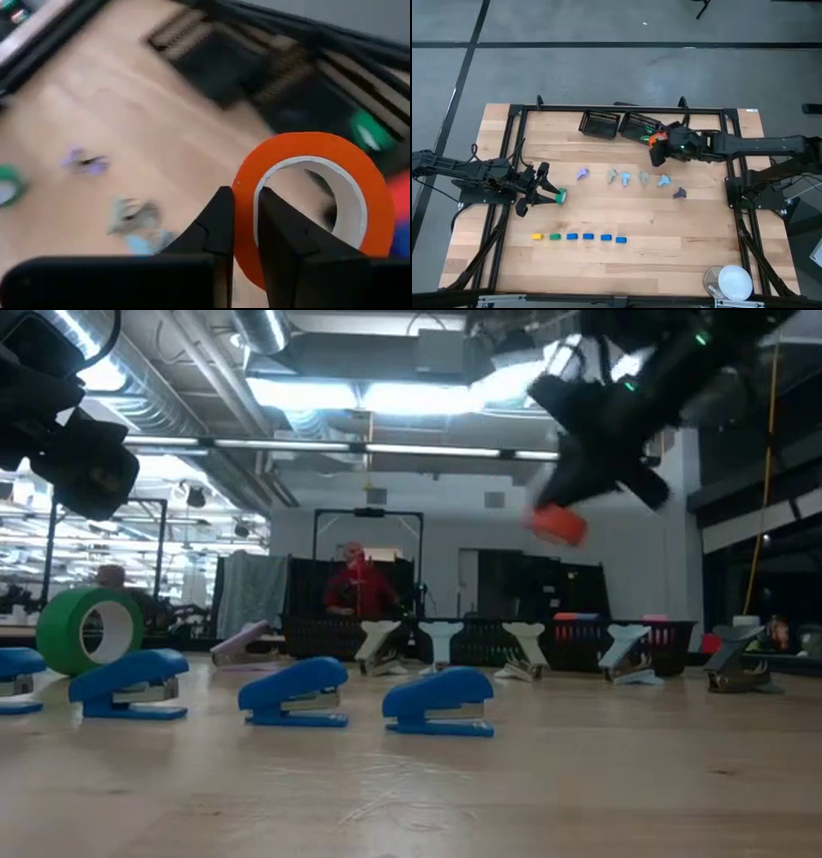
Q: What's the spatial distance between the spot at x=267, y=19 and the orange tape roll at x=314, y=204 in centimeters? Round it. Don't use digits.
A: Twenty-five centimetres.
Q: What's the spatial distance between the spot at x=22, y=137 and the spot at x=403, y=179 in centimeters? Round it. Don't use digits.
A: Fifty centimetres.
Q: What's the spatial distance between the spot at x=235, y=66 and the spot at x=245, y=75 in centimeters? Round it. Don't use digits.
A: Eight centimetres.
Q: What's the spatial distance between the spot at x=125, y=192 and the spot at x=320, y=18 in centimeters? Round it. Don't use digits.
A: Thirty-four centimetres.
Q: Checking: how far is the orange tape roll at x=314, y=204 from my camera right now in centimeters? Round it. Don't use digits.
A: Twenty-five centimetres.
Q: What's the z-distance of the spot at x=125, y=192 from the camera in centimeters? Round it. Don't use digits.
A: Thirty-three centimetres.
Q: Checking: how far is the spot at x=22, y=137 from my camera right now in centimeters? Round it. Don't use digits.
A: Forty-five centimetres.
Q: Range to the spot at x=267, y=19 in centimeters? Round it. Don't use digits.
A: Thirty-six centimetres.
